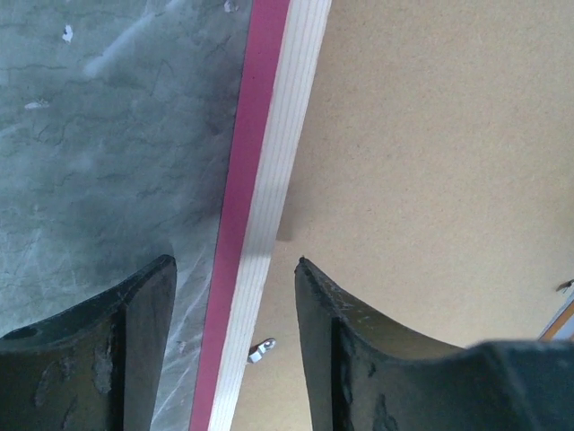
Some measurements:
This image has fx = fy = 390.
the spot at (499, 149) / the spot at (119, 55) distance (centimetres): 18.6
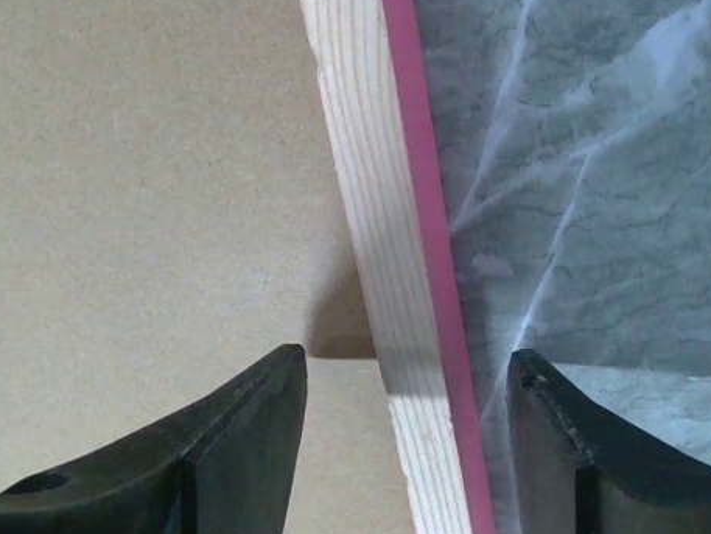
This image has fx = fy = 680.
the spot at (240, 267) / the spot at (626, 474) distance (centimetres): 10.4
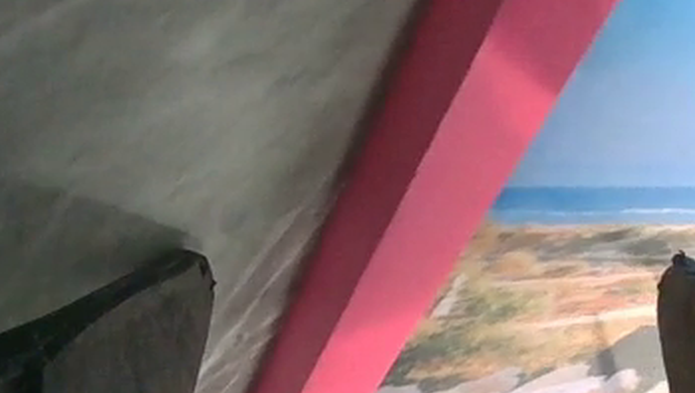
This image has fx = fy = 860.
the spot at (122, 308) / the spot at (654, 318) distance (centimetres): 19.1
